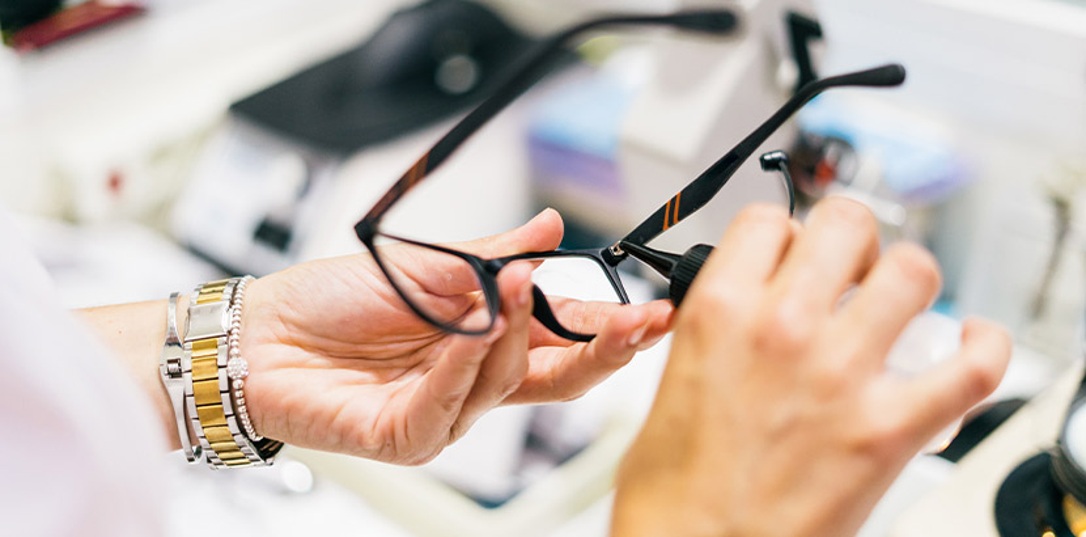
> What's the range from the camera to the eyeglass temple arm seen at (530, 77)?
About 15.2 in.
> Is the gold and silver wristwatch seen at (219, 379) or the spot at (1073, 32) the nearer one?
The gold and silver wristwatch seen at (219, 379).
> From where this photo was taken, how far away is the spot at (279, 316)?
About 17.7 in.
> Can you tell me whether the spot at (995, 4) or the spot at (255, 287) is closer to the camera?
The spot at (255, 287).
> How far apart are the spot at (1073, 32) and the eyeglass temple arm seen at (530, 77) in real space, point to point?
About 12.9 in.
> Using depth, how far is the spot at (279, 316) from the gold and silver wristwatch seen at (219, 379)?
About 1.3 in.
